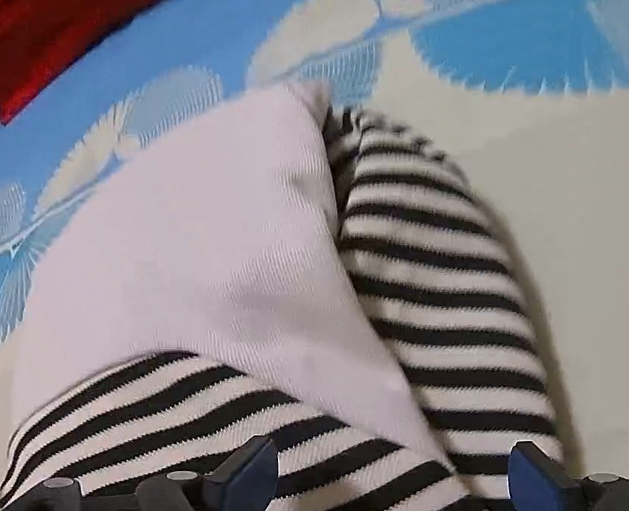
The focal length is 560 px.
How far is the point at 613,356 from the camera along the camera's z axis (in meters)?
0.200

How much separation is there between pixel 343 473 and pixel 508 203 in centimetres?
17.4

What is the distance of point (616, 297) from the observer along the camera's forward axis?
213 mm

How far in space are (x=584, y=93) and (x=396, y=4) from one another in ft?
0.709

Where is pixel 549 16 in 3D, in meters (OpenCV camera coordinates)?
(0.155, -0.169, 0.341)

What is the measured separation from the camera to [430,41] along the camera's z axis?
38.6 cm

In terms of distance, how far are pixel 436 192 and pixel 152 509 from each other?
15.4 centimetres

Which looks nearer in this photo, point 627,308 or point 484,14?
point 627,308

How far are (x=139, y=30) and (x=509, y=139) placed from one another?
2.214ft

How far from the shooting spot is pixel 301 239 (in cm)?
19.2

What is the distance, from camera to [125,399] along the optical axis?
181 mm

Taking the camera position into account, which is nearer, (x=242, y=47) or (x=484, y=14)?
(x=484, y=14)

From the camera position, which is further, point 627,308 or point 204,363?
point 627,308

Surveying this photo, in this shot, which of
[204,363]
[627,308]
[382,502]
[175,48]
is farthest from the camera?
[175,48]

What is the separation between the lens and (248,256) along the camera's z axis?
19.5cm

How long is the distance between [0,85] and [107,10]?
0.252 m

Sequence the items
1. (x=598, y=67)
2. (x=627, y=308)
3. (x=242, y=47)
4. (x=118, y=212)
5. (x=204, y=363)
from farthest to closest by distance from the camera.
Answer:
(x=242, y=47) → (x=598, y=67) → (x=118, y=212) → (x=627, y=308) → (x=204, y=363)

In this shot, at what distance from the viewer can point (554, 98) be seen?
0.295 metres

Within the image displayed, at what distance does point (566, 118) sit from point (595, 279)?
0.106 m

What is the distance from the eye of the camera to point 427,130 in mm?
330

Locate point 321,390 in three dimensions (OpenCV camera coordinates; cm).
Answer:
(0.2, 4.0, 16.4)

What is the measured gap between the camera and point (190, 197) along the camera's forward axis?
225 mm

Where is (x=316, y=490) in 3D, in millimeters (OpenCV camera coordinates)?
(-1, 63, 144)
